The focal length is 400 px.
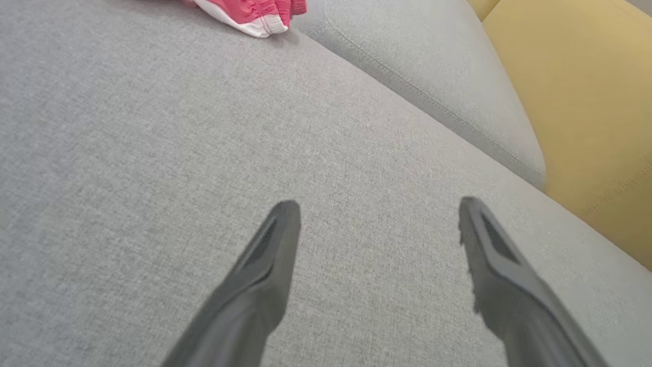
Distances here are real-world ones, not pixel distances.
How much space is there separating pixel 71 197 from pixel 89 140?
0.036 m

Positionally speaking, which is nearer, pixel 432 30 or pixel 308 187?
pixel 308 187

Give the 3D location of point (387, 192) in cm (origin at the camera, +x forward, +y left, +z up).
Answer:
(30.3, -4.7, -0.7)

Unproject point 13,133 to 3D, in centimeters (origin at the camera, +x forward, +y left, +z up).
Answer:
(19.6, 14.2, 2.3)

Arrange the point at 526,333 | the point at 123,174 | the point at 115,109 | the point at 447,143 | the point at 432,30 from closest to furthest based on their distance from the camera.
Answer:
the point at 526,333 < the point at 123,174 < the point at 115,109 < the point at 447,143 < the point at 432,30

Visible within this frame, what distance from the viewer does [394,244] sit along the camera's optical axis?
10.64 inches

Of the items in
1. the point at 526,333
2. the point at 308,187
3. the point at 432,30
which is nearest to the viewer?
the point at 526,333

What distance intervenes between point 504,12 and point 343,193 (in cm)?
142.2

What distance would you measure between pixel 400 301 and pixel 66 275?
17.0 centimetres

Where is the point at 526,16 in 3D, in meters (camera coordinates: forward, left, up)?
(1.212, -0.648, 0.544)

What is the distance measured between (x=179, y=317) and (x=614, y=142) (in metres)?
0.791

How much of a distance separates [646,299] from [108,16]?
63.9 cm

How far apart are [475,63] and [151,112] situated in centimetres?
72.1

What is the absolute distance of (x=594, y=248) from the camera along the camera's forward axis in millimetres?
472

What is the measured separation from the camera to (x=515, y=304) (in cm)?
7.1

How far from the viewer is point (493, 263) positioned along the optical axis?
3.02 inches

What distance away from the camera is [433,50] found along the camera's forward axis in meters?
0.703

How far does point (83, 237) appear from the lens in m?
0.183

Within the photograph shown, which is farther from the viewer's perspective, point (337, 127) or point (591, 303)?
point (591, 303)

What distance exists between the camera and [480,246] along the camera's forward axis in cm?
8.3

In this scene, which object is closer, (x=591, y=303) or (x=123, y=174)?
(x=123, y=174)

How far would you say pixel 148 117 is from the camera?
0.782 feet

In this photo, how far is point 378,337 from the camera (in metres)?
0.221
